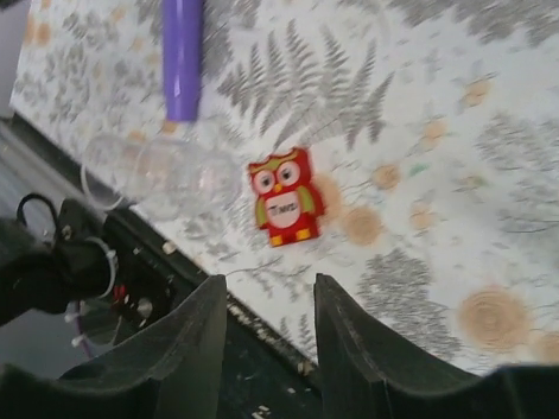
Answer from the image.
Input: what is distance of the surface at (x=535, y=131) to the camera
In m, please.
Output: 0.275 m.
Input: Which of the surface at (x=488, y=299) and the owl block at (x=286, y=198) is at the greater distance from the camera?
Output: The owl block at (x=286, y=198).
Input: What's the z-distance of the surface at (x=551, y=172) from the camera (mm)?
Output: 271 mm.
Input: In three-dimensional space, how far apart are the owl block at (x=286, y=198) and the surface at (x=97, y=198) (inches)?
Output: 10.3 in.
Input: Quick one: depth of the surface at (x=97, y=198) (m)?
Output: 0.513 m.
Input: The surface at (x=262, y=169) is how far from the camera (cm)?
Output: 36.3 cm.
